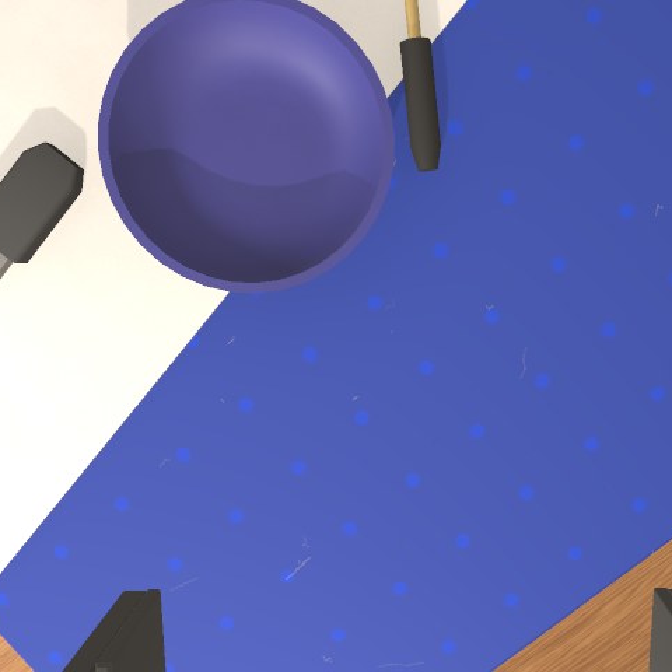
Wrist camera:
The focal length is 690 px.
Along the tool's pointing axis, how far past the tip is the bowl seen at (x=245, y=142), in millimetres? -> 123 millimetres more.
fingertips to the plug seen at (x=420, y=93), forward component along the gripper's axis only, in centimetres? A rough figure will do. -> 12 centimetres in the pointing direction.
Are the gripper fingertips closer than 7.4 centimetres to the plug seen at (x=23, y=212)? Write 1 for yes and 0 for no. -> 0
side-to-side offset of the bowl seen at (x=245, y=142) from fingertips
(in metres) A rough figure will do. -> 0.05 metres to the left, roughly.
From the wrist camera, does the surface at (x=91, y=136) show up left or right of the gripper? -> Hmm, left.
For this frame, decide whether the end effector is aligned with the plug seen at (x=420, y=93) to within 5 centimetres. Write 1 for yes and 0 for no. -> 0
